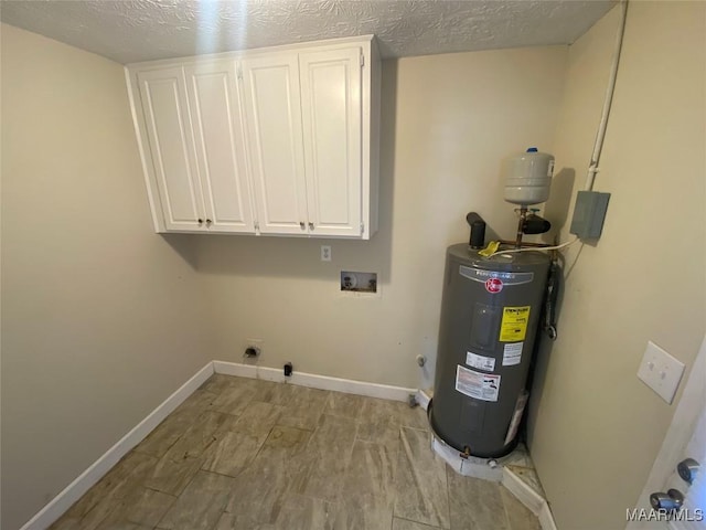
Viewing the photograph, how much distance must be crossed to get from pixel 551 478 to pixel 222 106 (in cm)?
257

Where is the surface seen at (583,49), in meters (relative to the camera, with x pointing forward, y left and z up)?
(1.28, -1.07, 1.00)

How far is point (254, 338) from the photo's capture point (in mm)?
2312

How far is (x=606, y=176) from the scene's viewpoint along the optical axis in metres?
1.07

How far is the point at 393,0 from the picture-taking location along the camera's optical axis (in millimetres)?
1079

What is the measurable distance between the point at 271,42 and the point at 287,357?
210cm

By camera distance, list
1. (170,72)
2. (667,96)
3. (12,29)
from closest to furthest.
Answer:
(667,96), (12,29), (170,72)

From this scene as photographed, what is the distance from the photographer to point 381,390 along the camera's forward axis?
84.7 inches

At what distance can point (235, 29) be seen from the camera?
4.16 feet

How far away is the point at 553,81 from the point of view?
4.74 feet

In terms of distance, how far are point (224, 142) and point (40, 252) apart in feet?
3.34

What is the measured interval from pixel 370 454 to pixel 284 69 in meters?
2.25

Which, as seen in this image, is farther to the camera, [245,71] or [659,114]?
[245,71]

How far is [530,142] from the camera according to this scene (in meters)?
1.53

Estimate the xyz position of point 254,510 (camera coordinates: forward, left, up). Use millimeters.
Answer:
(1423, 510, -1269)

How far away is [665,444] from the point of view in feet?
2.45

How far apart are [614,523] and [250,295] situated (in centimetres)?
223

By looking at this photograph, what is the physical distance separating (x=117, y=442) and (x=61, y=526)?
0.38 m

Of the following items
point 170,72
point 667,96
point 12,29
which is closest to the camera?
point 667,96

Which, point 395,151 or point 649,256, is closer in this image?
point 649,256

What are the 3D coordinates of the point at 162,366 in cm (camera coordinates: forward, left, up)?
(197, 136, -72)

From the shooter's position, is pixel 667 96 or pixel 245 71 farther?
pixel 245 71

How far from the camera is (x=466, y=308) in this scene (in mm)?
1366
